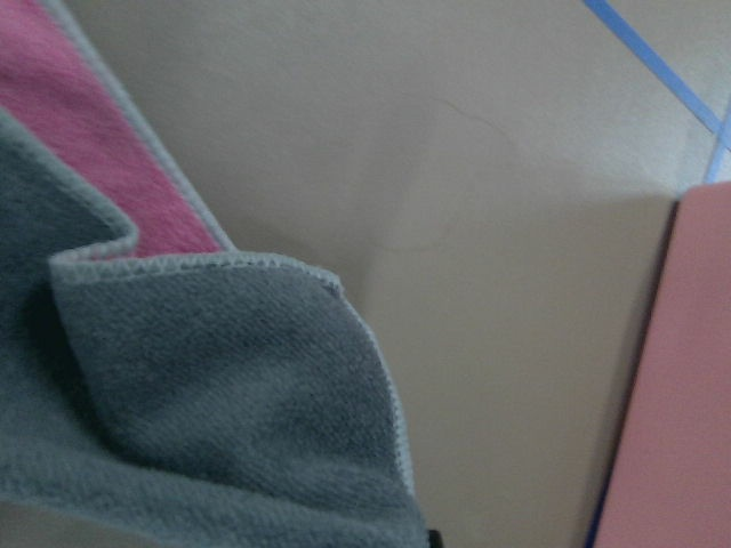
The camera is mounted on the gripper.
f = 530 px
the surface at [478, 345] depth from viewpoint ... 24.5 centimeters
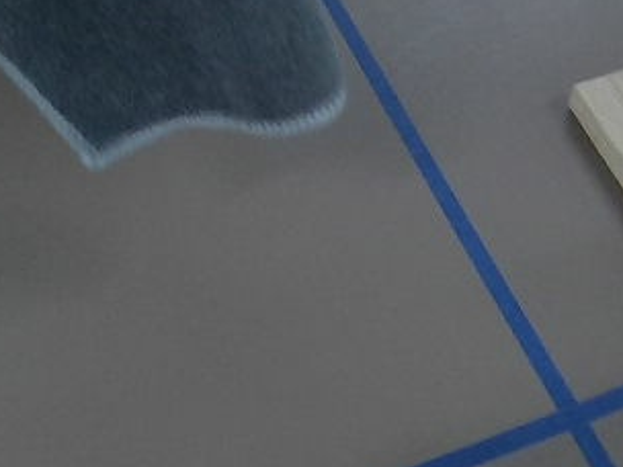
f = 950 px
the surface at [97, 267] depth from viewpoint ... 48.5 centimeters
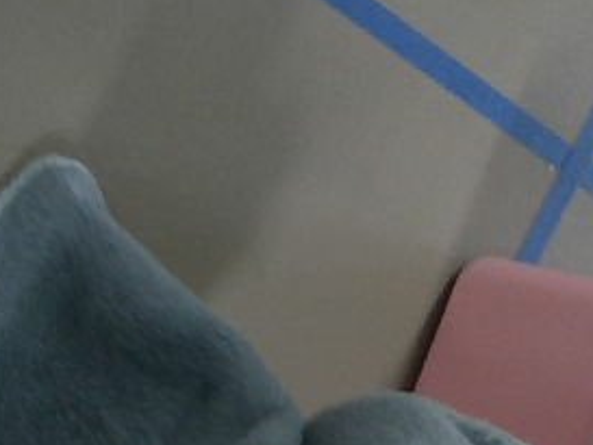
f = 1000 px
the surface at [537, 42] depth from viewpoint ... 34.7 centimeters
